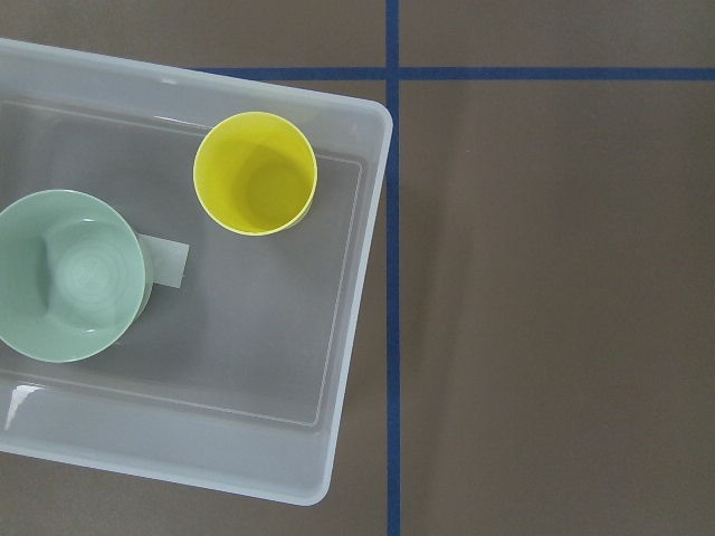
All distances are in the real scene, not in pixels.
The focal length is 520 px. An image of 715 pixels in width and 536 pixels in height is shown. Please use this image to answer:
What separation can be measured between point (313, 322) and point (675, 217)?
29.4 centimetres

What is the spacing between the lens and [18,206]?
358 millimetres

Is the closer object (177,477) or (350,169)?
(177,477)

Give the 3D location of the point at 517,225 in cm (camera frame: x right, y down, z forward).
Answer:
(12.4, -3.6, 40.5)

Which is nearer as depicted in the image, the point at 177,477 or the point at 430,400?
the point at 177,477

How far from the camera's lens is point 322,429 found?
0.402m

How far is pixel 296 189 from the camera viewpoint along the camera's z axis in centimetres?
40.2

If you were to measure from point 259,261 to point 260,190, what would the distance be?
0.055 metres

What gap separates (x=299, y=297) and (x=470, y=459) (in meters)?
0.183

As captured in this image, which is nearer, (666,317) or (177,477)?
(177,477)

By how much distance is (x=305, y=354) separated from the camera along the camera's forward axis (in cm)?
40.5

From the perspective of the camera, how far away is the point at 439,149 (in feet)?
1.330

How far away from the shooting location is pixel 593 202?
0.405 meters

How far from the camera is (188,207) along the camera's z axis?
1.330ft

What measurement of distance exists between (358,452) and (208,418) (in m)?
0.119

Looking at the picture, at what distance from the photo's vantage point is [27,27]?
40.6 centimetres

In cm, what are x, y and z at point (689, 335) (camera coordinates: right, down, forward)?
(25.9, 5.0, 40.4)

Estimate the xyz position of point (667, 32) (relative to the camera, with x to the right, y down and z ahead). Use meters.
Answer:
(0.242, -0.187, 0.405)

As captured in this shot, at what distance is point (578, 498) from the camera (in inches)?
15.91

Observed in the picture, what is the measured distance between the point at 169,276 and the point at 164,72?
6.32 inches

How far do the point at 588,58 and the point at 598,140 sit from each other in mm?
64
